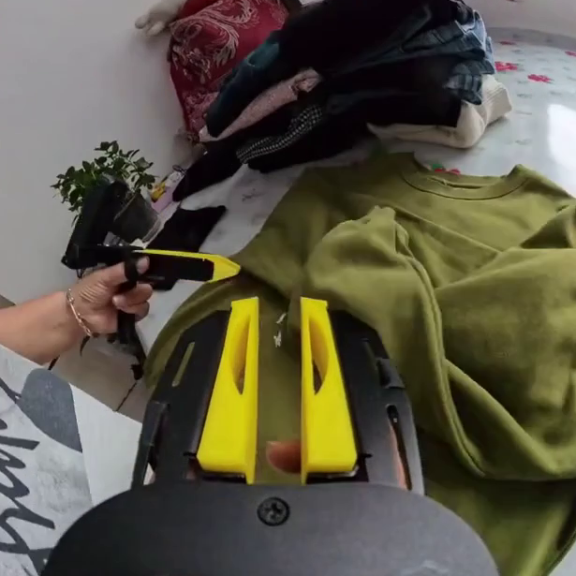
Q: nearer the camera? the spot at pixel x=239, y=96 or the shirt near x=487, y=299
A: the shirt near x=487, y=299
